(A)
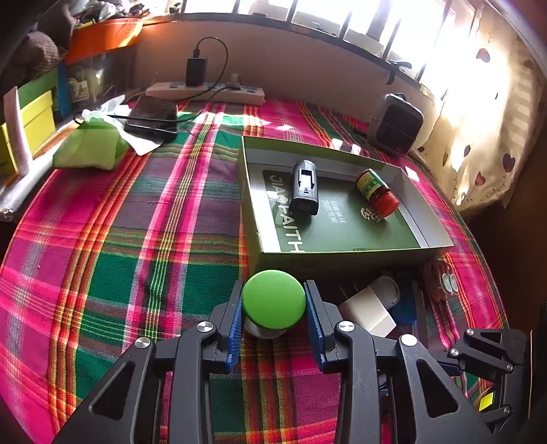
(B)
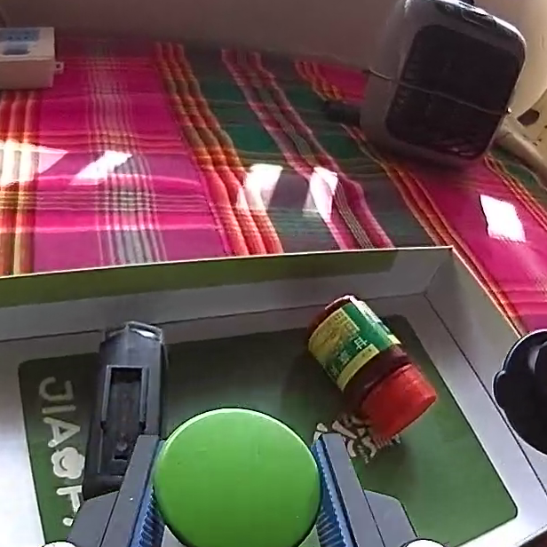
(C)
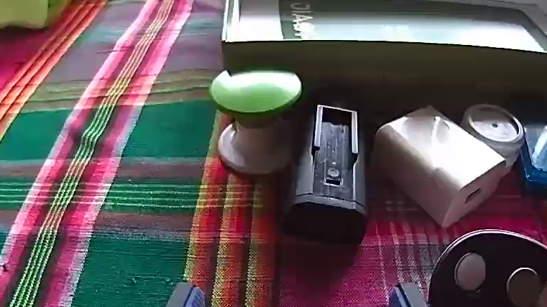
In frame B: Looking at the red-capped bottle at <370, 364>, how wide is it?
Roughly 3.2 cm

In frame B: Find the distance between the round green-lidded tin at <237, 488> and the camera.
Roughly 10.1 cm

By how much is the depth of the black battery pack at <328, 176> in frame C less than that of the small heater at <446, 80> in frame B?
22.7 cm

